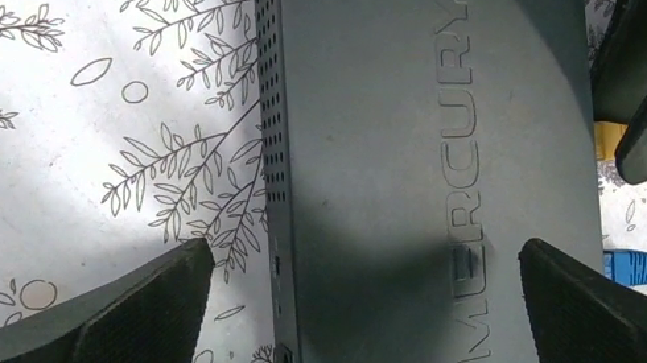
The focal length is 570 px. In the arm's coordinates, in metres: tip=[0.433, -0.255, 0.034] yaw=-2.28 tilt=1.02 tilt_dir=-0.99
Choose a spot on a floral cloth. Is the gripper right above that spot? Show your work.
Floral cloth: at (36, 98)
Where the gripper would land: (366, 245)
Gap right in the picture ≈ -0.080 m
Gap up in the picture ≈ 0.036 m
Picture right, in the arm's axes = (cos(yaw), sin(yaw)) = (cos(-2.28), sin(-2.28)) = (-0.651, -0.759)
Picture up, in the arm's axes = (-sin(yaw), cos(yaw)) = (0.759, -0.651)
Move = gap right × picture right + gap up × picture up = -0.080 × (-0.651, -0.759) + 0.036 × (0.759, -0.651) = (0.079, 0.037) m
Target = tip + move = (0.433, -0.255) + (0.079, 0.037) = (0.512, -0.218) m
Length of the move = √(0.079² + 0.037²) = 0.087 m
Lined up (within 0.02 m)? 0.087 ≥ 0.02, so no
